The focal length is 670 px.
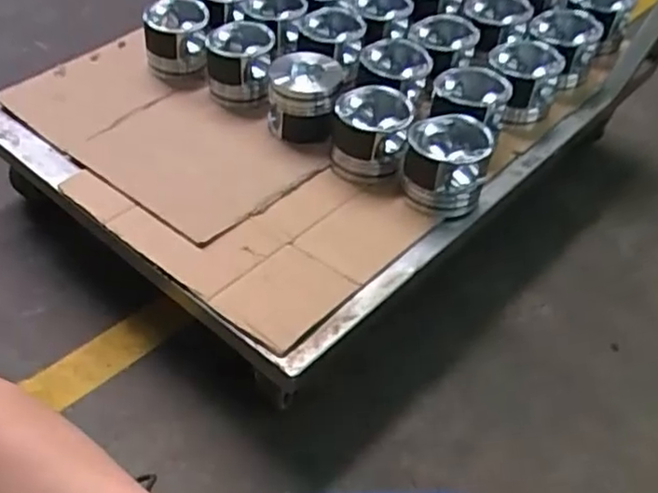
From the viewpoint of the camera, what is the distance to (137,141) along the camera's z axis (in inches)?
41.14

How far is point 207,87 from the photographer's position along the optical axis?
1.151 metres

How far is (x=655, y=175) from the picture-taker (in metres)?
1.359

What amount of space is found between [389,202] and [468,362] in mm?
265

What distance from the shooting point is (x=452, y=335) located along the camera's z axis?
3.369 ft

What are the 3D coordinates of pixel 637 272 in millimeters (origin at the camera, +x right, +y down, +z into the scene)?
(495, 48, 1181)

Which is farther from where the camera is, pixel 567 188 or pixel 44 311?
pixel 567 188

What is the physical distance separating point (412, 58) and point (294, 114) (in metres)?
0.229

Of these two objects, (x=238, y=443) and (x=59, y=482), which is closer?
(x=59, y=482)

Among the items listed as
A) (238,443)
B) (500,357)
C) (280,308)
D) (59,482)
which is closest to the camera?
(59,482)

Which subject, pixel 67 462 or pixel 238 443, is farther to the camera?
pixel 238 443

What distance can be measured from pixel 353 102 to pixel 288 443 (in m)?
0.509

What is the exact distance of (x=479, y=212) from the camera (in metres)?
1.015

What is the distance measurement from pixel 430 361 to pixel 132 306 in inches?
18.20

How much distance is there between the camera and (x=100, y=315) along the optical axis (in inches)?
40.67

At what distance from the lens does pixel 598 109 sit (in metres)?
1.225

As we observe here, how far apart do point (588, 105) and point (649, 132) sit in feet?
1.083

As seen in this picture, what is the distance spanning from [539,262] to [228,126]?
22.17 inches

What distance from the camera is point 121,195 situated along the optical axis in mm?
947

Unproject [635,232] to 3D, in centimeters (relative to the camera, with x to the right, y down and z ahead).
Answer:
(51.1, -1.8, 123.3)

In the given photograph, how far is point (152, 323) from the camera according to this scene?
3.281ft

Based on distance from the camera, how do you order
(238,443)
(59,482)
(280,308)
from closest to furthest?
(59,482) < (280,308) < (238,443)

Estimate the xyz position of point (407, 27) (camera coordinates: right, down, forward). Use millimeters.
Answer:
(127, -377, 1232)
